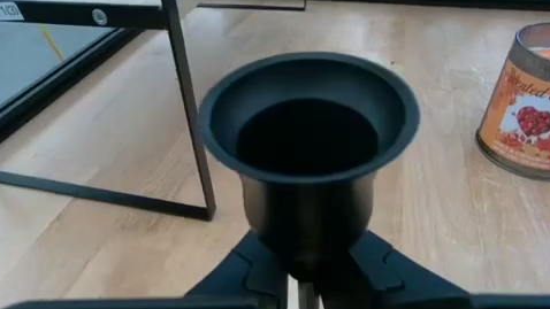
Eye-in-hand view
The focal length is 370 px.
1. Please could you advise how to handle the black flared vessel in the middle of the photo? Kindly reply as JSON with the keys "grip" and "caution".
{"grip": "Hold it gently but firmly around the body below the rim", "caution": "Keep it upright in case there is something inside"}
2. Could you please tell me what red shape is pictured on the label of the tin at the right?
A red heart
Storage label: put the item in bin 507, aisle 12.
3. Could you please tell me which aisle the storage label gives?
The storage label gives aisle 12.
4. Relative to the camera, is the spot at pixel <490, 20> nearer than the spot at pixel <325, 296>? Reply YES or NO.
NO
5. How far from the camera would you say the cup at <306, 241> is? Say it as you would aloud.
sixty-two millimetres
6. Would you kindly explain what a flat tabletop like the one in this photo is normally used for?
It is normally used for setting things down and working on.
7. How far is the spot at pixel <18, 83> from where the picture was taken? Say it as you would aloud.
two thousand one hundred forty-three millimetres
